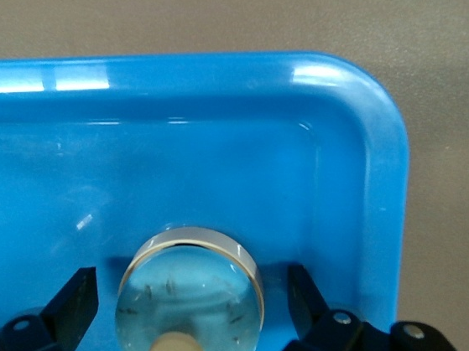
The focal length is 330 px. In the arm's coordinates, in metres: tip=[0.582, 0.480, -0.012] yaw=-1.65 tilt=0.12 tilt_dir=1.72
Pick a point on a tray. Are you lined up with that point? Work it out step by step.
Tray: at (195, 160)
Spot straight below the gripper: (191, 271)
Error right in the picture ≈ 0.005 m
Error up in the picture ≈ 0.060 m
Picture right, in the arm's axes = (cos(yaw), sin(yaw)) = (cos(-1.65), sin(-1.65)) = (-0.079, -0.997)
Picture up, in the arm's axes = (-sin(yaw), cos(yaw)) = (0.997, -0.079)
Move = error right × picture right + error up × picture up = 0.005 × (-0.079, -0.997) + 0.060 × (0.997, -0.079) = (0.059, -0.010) m
Goal = tip + move = (0.582, 0.480) + (0.059, -0.010) = (0.641, 0.470) m
Distance to move = √(0.059² + (-0.010)²) = 0.060 m
Lined up (within 0.02 m)? 0.060 ≥ 0.02, so no
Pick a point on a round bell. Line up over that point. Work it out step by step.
Round bell: at (190, 290)
Spot straight below the gripper: (191, 271)
Error right in the picture ≈ 0.008 m
Error up in the picture ≈ 0.018 m (measured in the arm's xy plane; from this camera angle, the point appears below the landing spot)
Picture right, in the arm's axes = (cos(yaw), sin(yaw)) = (cos(-1.65), sin(-1.65)) = (-0.079, -0.997)
Picture up, in the arm's axes = (-sin(yaw), cos(yaw)) = (0.997, -0.079)
Move = error right × picture right + error up × picture up = 0.008 × (-0.079, -0.997) + 0.018 × (0.997, -0.079) = (0.017, -0.009) m
Goal = tip + move = (0.582, 0.480) + (0.017, -0.009) = (0.599, 0.471) m
Distance to move = √(0.017² + (-0.009)²) = 0.019 m
Lined up before the move (within 0.02 m)? 0.019 < 0.02, so yes
